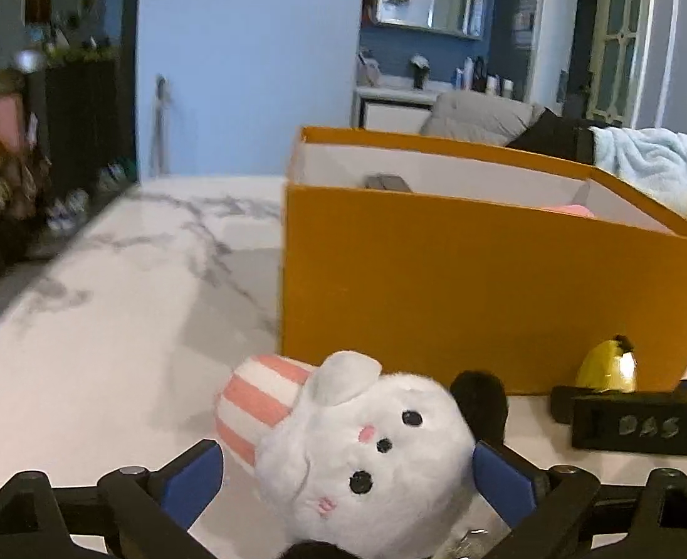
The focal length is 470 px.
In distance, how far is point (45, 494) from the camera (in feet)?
0.243

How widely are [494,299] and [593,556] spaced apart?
0.509ft

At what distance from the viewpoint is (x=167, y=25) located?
1366 millimetres

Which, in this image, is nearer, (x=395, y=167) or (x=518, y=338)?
(x=518, y=338)

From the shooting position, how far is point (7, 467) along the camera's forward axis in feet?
0.521

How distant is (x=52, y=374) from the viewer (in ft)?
0.734

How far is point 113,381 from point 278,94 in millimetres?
1476

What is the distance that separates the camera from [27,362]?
23.0 cm

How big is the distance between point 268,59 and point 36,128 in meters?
1.243

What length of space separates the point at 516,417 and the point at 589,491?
15.0 cm

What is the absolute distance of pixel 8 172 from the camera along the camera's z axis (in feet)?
5.588

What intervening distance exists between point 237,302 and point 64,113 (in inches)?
90.86

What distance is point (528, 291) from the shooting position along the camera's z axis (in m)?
0.204

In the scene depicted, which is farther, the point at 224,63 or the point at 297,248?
the point at 224,63

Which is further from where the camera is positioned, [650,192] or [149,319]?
[650,192]

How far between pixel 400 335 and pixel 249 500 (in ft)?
0.318

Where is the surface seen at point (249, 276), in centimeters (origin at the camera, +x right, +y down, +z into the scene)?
(-7.0, -0.3, 34.6)

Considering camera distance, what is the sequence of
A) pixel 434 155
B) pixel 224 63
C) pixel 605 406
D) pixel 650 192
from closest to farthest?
pixel 605 406 → pixel 434 155 → pixel 650 192 → pixel 224 63

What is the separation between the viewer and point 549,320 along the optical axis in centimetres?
21.2

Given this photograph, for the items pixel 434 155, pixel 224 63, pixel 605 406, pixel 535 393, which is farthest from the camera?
pixel 224 63

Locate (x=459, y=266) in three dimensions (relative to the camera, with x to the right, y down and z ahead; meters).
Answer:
(0.049, -0.006, 0.196)

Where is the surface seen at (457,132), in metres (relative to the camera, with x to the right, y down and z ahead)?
(0.236, -0.316, 0.936)

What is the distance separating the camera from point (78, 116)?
210.2cm
